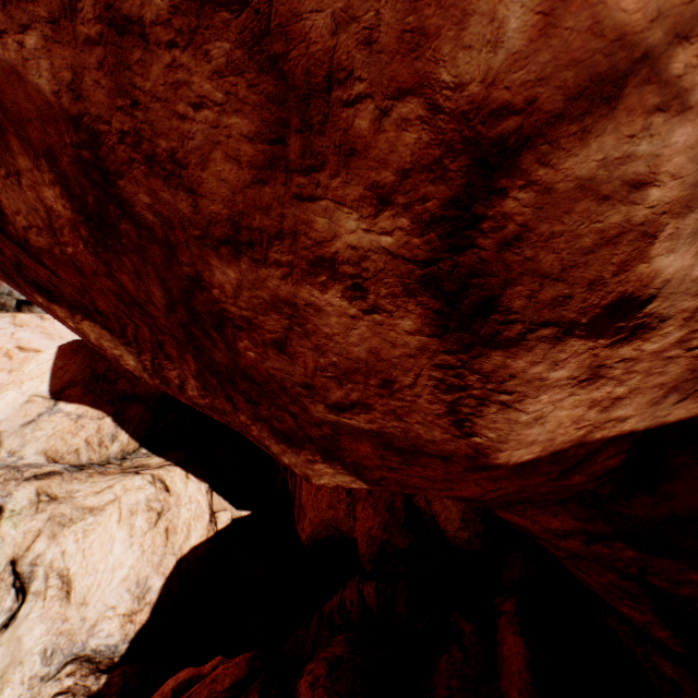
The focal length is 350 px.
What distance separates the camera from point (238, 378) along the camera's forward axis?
8.40 ft

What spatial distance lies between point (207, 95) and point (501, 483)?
258 cm

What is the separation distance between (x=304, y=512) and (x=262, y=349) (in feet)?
32.3

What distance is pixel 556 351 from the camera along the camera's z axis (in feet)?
4.25

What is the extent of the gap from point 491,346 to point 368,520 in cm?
877

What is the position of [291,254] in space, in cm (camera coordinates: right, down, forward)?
(-22, -36, 134)

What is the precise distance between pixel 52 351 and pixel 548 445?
1219 cm

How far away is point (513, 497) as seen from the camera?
2594mm

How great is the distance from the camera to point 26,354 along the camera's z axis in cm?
1253

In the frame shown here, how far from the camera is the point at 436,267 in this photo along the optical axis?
120 cm

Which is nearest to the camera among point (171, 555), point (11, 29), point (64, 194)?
point (11, 29)

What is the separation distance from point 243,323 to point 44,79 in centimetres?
113

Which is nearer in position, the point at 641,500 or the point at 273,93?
the point at 273,93

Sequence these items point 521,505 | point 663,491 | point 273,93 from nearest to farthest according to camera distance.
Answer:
1. point 273,93
2. point 663,491
3. point 521,505

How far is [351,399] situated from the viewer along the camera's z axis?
1.86 metres

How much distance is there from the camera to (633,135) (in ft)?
2.70

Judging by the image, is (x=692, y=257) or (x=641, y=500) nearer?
(x=692, y=257)

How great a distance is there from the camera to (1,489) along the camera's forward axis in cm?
759

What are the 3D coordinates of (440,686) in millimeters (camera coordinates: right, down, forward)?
(1273, 4719, 4879)

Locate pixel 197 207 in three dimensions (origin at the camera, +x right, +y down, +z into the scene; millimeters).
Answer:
(-590, -552, 1363)

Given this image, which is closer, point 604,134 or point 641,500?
point 604,134

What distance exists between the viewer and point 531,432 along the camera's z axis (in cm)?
165

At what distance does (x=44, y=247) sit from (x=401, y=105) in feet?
7.64
